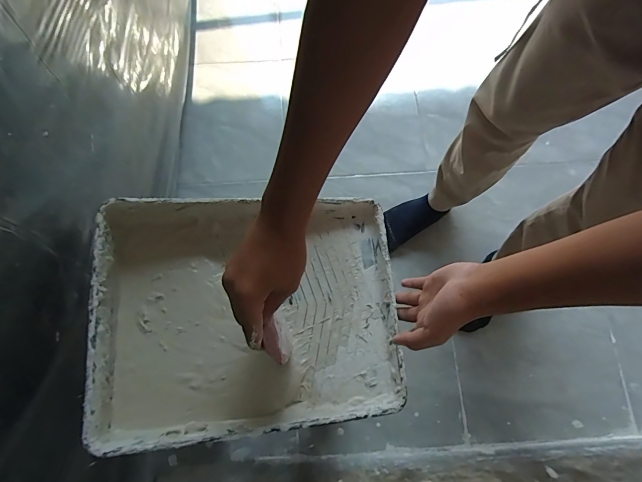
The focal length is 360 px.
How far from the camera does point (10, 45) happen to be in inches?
11.29

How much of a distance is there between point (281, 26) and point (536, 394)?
1.231 m

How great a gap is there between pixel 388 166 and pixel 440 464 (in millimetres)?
726

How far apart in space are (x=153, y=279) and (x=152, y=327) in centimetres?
6.0

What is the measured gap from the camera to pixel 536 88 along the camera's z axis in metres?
0.515

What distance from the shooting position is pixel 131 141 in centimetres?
58.6

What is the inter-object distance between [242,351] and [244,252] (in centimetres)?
16.7

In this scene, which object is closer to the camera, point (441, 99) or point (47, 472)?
point (47, 472)

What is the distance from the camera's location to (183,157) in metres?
0.981

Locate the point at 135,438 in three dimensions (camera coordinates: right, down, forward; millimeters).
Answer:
(-199, 212, 387)

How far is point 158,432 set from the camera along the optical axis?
40.7cm

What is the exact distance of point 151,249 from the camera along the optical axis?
1.528ft

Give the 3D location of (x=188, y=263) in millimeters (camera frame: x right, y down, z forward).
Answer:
(-173, 30, 472)

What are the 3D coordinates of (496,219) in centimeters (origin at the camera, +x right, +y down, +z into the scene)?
(46.6, -5.6, 95.9)

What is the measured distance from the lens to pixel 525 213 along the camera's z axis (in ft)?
3.149

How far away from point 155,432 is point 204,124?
816mm

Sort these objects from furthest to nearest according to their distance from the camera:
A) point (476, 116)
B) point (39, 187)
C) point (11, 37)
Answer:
point (476, 116), point (39, 187), point (11, 37)

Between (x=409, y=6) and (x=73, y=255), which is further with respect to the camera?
(x=73, y=255)

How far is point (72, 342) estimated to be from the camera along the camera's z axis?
441 millimetres

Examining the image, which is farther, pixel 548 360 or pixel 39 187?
pixel 548 360

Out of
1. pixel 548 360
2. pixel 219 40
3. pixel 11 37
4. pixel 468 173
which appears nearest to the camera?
pixel 11 37

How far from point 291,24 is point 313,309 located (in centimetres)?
99.1

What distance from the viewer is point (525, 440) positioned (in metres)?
0.839
